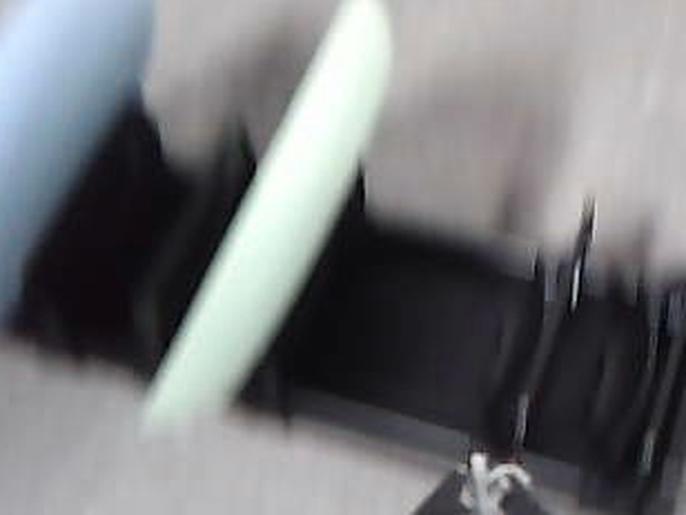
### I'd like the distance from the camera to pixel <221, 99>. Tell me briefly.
The depth of pixel <221, 99> is 59.2 cm.

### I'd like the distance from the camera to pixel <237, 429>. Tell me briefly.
The depth of pixel <237, 429> is 48.4 cm.

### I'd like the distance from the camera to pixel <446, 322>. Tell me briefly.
The depth of pixel <446, 322> is 48.1 cm.

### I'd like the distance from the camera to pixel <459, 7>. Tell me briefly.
The depth of pixel <459, 7> is 59.3 cm.

